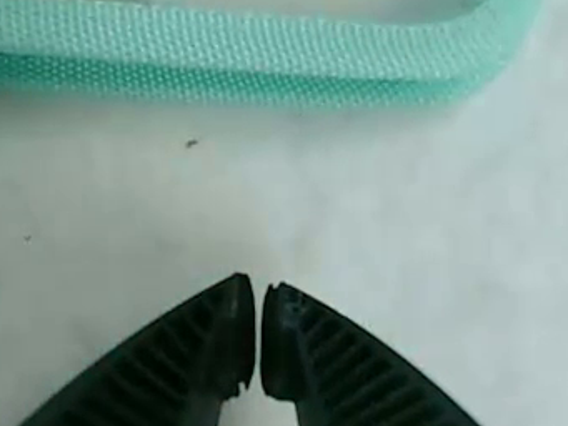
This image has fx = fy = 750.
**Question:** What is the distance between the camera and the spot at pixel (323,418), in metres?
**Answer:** 0.102 metres

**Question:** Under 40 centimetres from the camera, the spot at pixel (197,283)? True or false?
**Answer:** True

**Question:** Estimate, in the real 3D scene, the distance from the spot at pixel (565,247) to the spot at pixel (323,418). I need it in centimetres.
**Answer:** 9.2 centimetres

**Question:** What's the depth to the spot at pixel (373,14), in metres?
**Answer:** 0.168 metres

